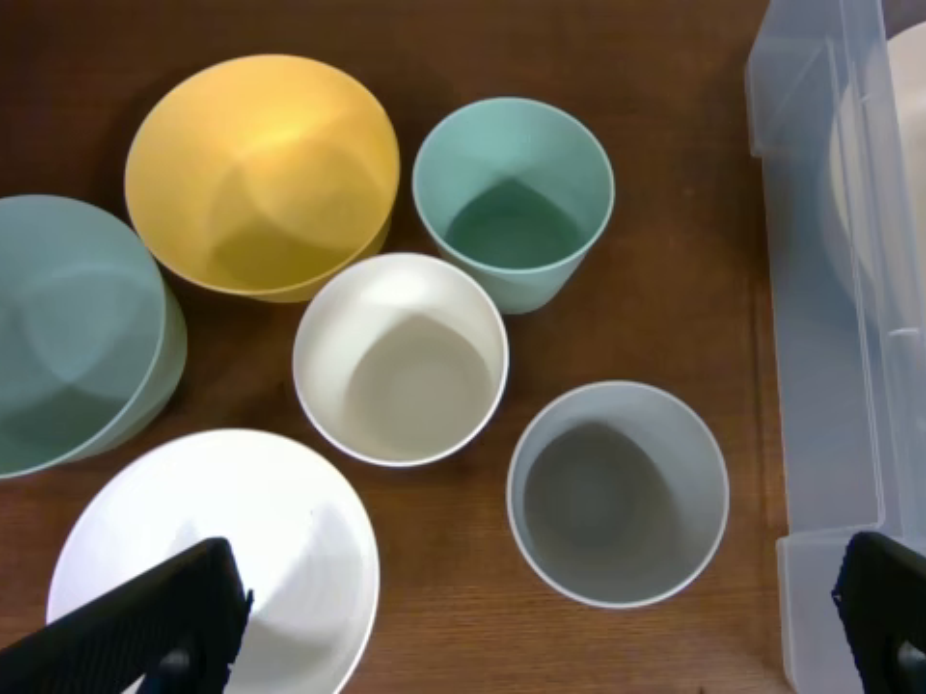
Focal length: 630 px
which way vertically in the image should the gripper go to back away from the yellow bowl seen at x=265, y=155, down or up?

down

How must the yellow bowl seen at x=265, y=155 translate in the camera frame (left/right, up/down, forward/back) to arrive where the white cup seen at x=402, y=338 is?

right by 8.0 cm, down by 9.7 cm, back by 3.3 cm

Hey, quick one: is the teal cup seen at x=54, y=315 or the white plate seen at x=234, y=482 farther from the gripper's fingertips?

the teal cup

